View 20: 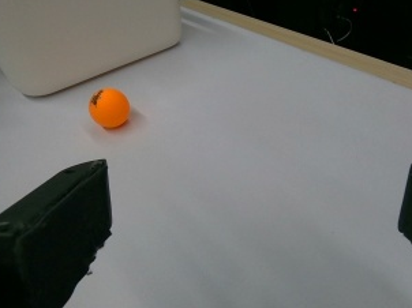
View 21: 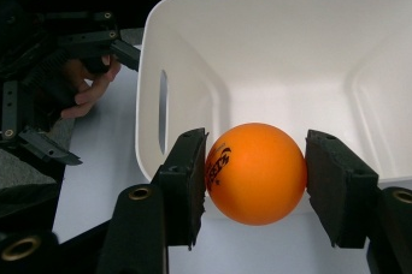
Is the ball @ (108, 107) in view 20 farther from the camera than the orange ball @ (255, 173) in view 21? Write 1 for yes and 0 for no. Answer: 1
